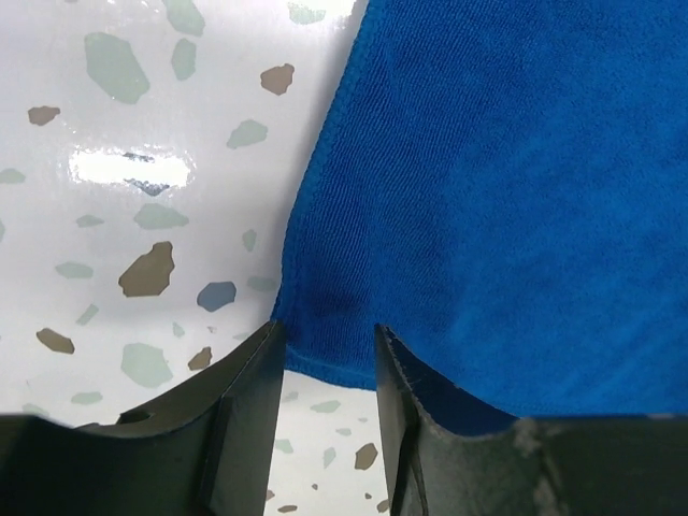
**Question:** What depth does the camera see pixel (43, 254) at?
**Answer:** About 14.1 centimeters from the camera.

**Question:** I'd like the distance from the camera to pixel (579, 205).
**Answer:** Its depth is about 17.2 centimeters.

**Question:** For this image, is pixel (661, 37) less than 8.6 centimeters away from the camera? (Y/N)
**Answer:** N

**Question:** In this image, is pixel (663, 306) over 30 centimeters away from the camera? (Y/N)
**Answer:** N

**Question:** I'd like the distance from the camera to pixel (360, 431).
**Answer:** About 21.3 centimeters.

